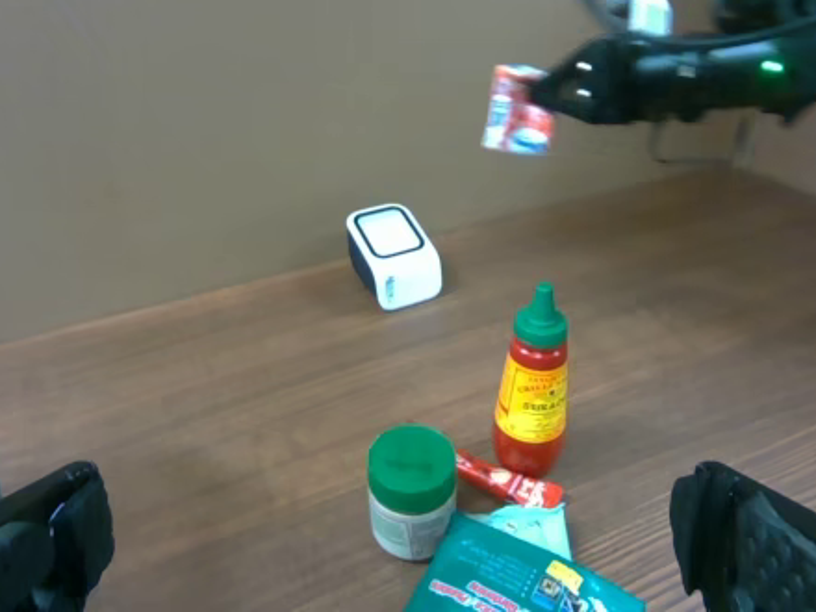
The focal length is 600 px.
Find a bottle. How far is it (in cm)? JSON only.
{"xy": [533, 395], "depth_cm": 47.1}
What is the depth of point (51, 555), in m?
0.081
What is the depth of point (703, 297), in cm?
74.0
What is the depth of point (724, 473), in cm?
8.8
